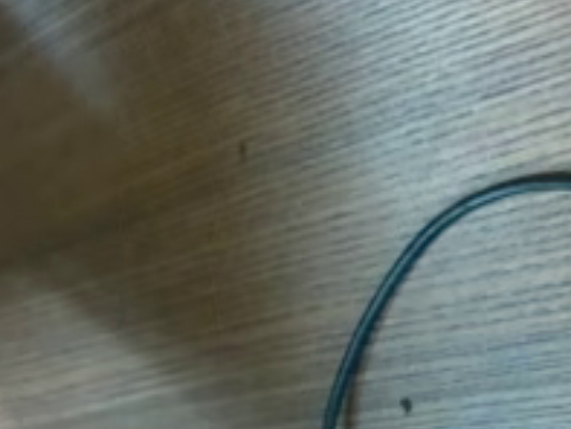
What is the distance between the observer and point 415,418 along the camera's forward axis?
0.790 feet

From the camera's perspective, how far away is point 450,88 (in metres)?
0.21

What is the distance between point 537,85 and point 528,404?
7.7cm

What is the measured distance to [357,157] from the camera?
23.3 centimetres

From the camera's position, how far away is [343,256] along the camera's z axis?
0.24 m

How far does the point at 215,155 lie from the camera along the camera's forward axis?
0.26 meters

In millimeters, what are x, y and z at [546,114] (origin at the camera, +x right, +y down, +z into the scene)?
(57, -22, 201)

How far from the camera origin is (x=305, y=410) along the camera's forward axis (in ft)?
0.86

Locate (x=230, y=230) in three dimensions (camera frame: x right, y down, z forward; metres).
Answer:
(-0.013, 0.005, 0.263)

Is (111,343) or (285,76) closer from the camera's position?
(285,76)

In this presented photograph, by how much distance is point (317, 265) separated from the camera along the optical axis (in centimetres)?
24.8

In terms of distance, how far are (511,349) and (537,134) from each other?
0.05 metres

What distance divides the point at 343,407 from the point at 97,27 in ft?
0.40

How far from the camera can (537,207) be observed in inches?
8.14

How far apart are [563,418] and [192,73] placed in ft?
0.42

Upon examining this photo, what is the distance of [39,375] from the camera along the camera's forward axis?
1.073ft

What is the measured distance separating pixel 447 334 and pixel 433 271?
0.02m

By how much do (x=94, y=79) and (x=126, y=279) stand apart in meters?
0.06

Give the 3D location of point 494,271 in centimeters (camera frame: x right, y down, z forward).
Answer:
(4.9, 1.3, 21.7)
